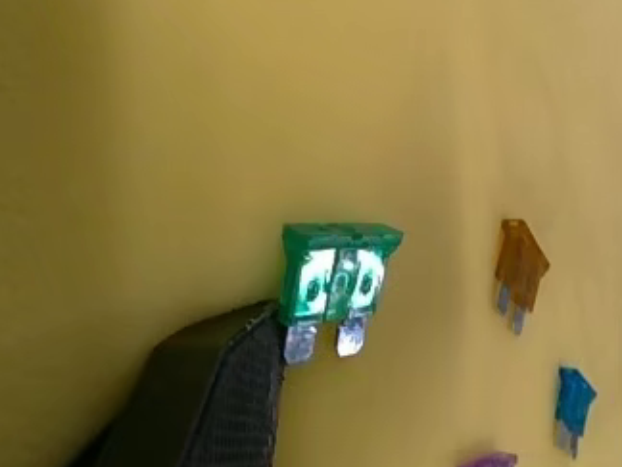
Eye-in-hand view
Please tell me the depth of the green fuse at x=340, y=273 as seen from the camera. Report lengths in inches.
roughly 3.9 inches
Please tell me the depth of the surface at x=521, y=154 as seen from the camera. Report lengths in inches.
roughly 6.7 inches
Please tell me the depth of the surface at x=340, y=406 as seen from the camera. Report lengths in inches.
roughly 4.3 inches
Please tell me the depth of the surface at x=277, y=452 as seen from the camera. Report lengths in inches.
roughly 3.8 inches
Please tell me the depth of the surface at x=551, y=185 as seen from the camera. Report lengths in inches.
roughly 7.4 inches
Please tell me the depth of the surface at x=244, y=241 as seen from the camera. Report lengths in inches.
roughly 3.8 inches
